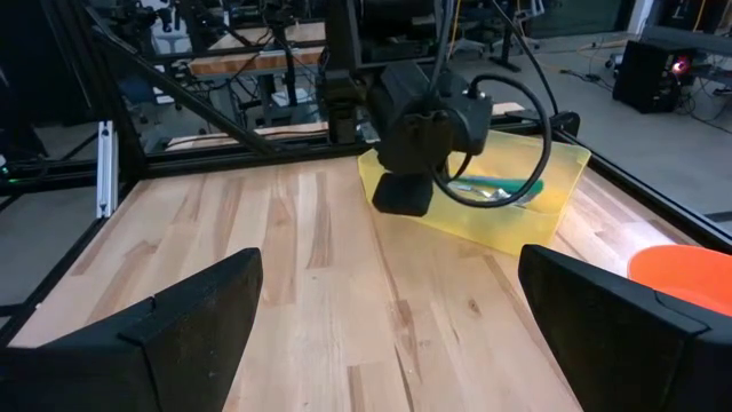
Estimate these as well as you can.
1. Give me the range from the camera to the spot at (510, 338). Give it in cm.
32.6 cm.
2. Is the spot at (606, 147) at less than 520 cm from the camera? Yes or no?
Yes.
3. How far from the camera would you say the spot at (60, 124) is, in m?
3.538 m.
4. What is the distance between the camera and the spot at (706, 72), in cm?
285.0 cm.
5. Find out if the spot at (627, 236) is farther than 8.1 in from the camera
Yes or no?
Yes.
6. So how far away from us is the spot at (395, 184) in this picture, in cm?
40.1 cm.
